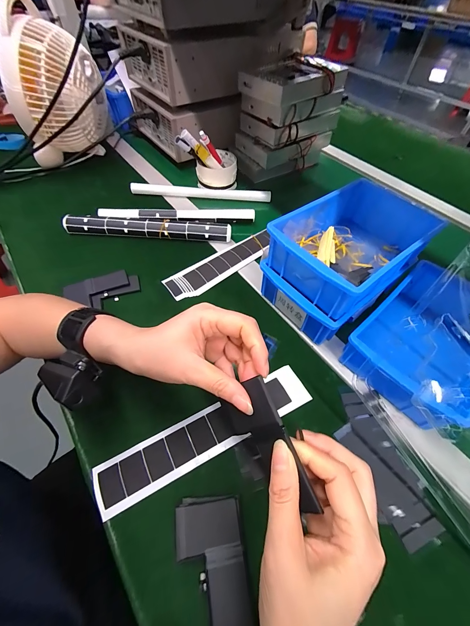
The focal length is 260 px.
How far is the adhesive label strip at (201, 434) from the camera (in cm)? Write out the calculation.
Opposite edges: (95, 499), (299, 378)
True size ≈ 26.7 cm
Size in the image = √((299 − 95)² + (499 − 378)²) = 237 px
Distance = focal length × true size ÷ size in the image = 260 × 26.7 ÷ 237 = 29.3 cm
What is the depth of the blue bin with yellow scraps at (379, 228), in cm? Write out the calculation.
Opposite edges: (390, 191), (294, 288)
True size ≈ 18.1 cm
Size in the image = √((390 − 294)² + (288 − 191)²) = 136 px
Distance = focal length × true size ÷ size in the image = 260 × 18.1 ÷ 136 = 34.6 cm
